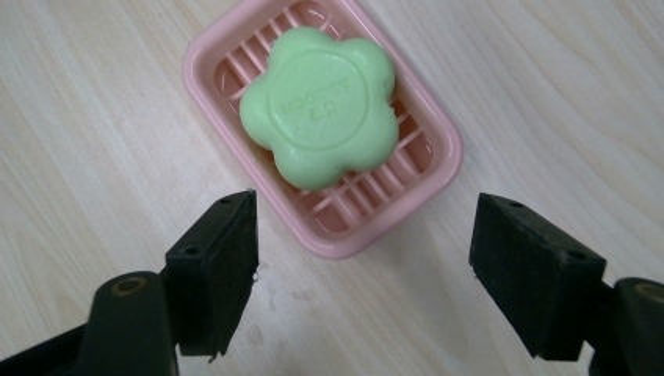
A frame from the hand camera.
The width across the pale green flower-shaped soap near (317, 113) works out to 2.3 in.
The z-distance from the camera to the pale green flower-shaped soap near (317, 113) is 5.1 in.
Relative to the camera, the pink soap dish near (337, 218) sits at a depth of 6.4 in.
